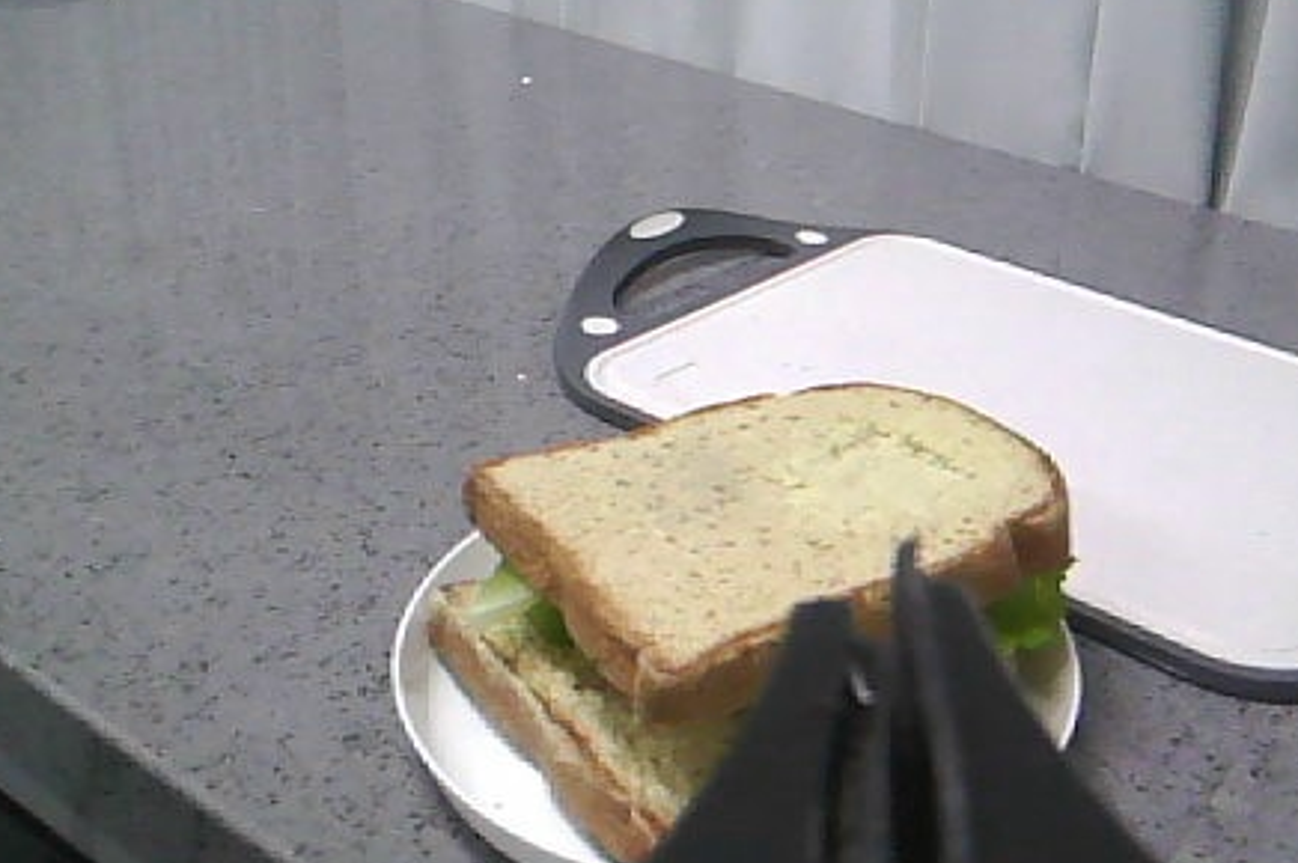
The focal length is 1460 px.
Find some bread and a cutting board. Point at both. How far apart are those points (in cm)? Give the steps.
Bread: at (677, 534), depth ≈ 36.4 cm
Cutting board: at (1272, 501), depth ≈ 52.5 cm
Difference across the image ≈ 19.4 cm
Depth difference = 52.5 - 36.4 = 16.1 cm
Straight-line distance = sqrt(difference across the image^2 + depth difference^2) = sqrt(19.4^2 + 16.1^2) = 25.2 cm
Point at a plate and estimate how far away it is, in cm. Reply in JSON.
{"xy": [498, 793], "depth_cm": 36.0}
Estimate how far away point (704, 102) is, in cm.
94.6
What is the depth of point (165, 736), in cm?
37.5
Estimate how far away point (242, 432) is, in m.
0.517
